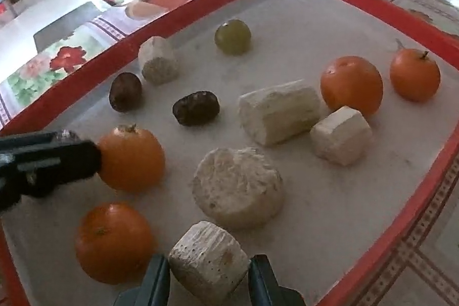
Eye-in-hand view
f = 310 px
If a bug swapped left and right in a detector, which object would it wrongly call the right one, the pale fruit chunk at <340, 137> or the white chunk at <208, 262>?
=> the white chunk
If this photo were mirrored horizontally, would the pale fruit chunk at <340, 137> appear to the right or left of the white chunk at <208, 262>?
=> left
